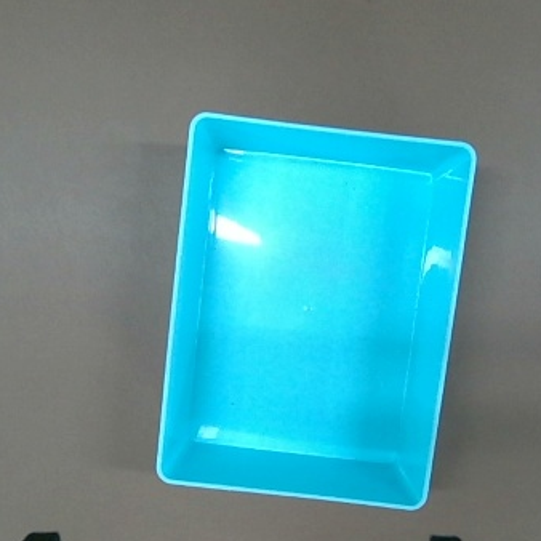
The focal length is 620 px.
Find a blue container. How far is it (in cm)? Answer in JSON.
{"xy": [319, 261], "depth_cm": 62.7}
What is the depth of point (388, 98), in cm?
61.0
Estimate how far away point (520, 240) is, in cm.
62.7
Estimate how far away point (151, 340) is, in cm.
63.5
